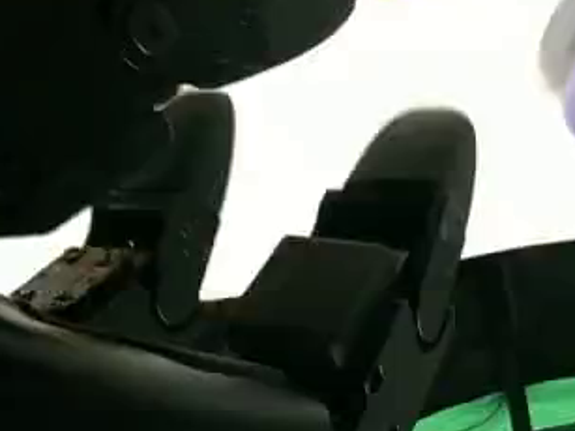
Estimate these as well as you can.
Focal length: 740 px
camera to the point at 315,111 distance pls Approximately 36.0 cm.
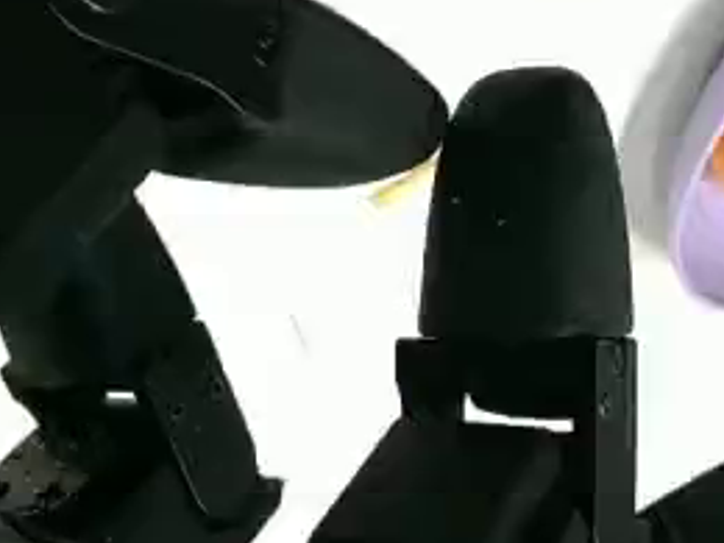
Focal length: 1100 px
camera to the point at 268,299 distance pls Approximately 31.1 cm.
